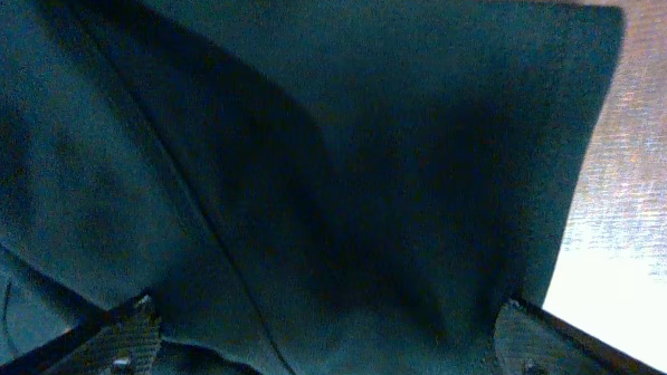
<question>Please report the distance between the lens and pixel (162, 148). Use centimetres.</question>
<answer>Depth: 10.5 cm.</answer>
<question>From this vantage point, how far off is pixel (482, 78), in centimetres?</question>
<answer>9.4 cm.</answer>
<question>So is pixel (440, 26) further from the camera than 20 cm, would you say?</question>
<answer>No</answer>
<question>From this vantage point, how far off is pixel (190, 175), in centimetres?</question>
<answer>The camera is 10.5 cm from pixel (190, 175).</answer>
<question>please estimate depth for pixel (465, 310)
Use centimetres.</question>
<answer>It's 10.3 cm away.</answer>
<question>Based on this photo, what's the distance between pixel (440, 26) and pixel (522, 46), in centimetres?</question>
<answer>Around 2.1 cm, point to point.</answer>
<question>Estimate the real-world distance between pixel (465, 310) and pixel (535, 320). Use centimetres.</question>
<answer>That's roughly 2.5 cm.</answer>
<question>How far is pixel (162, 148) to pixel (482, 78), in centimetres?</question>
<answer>Approximately 9.1 cm.</answer>
